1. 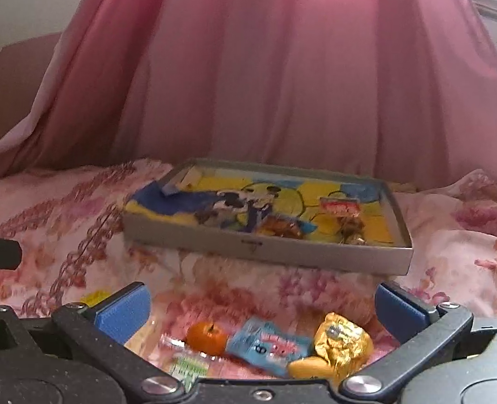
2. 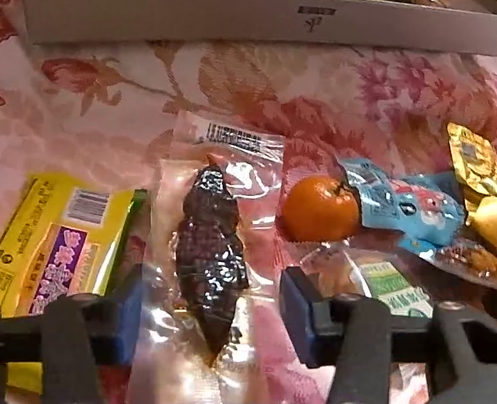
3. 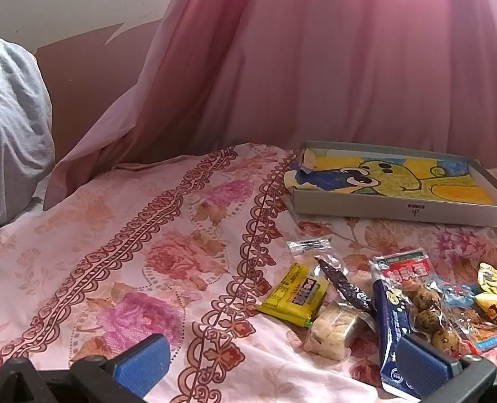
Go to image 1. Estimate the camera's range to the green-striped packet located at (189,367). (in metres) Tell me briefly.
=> 0.260 meters, roughly.
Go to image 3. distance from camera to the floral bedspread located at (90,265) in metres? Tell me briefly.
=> Approximately 0.388 meters.
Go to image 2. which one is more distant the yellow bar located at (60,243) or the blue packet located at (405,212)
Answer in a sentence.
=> The blue packet is further away.
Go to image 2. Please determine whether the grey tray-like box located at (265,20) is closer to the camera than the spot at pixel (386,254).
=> No.
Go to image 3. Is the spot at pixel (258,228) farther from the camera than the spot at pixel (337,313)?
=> Yes.
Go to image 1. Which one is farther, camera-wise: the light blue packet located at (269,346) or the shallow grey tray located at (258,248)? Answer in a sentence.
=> The shallow grey tray, it's more distant.
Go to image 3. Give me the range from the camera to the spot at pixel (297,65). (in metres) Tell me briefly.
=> Roughly 0.801 meters.
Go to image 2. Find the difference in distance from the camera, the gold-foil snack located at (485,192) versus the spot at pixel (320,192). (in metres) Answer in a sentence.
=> That's about 0.040 meters.
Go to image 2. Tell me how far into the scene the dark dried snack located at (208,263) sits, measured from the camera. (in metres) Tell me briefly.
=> Maybe 0.149 meters.
